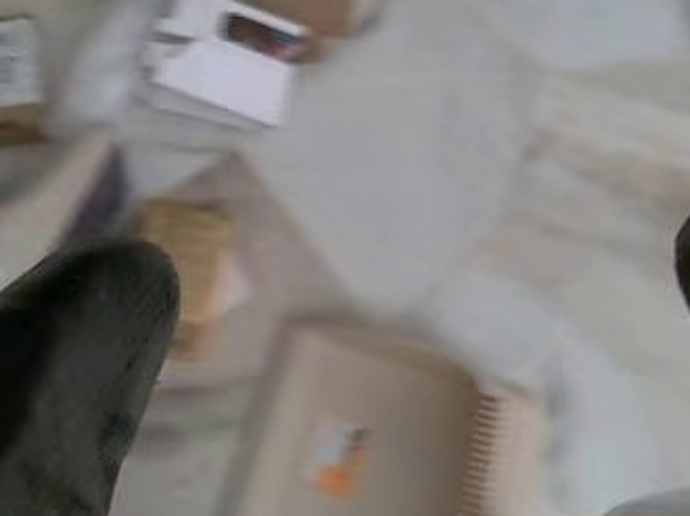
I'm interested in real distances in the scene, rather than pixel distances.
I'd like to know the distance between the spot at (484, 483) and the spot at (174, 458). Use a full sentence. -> Measured point to point, the spot at (484, 483) and the spot at (174, 458) are 27.6 cm apart.
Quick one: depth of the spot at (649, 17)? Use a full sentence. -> The distance between the lens and the spot at (649, 17) is 91.2 cm.
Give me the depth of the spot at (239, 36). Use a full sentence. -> The depth of the spot at (239, 36) is 83.4 cm.
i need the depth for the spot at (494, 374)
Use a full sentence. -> In this image, the depth of the spot at (494, 374) is roughly 81.1 cm.
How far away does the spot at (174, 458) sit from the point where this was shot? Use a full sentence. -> Looking through the camera, the spot at (174, 458) is about 77.5 cm away.
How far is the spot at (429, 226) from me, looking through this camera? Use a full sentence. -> Seen from the camera, the spot at (429, 226) lies at a depth of 84.4 cm.
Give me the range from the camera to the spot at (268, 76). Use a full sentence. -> The distance from the camera to the spot at (268, 76) is 83.3 cm.
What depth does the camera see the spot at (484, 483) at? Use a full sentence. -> The spot at (484, 483) appears at a camera distance of 74.2 cm.
